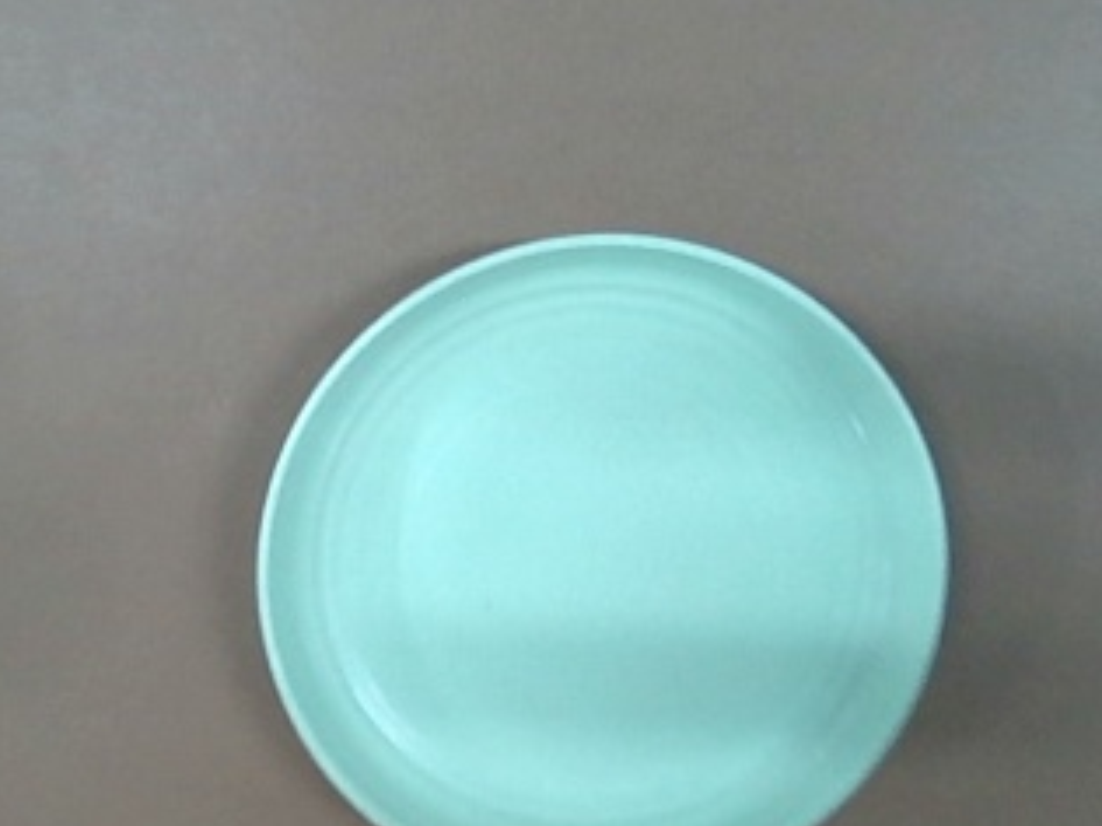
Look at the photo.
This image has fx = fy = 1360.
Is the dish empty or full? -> The dish is empty.
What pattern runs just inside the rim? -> Faint concentric rings
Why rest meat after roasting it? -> Resting helps the meat keep its juices when it is cut.
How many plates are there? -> One plate
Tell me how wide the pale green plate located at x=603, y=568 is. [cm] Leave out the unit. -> 19.9
